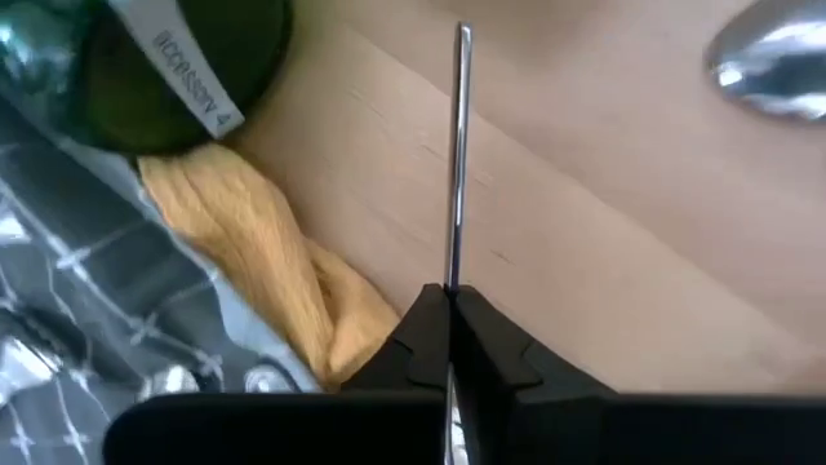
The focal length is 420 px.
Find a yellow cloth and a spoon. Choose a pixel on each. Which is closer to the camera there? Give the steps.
Yellow cloth: at (260, 246), depth ~ 14.4 cm
Spoon: at (775, 58), depth ~ 11.6 cm
Comparison: 11.6 < 14.4
Closer: spoon
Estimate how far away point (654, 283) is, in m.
0.137
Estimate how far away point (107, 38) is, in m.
0.091
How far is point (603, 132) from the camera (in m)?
0.133
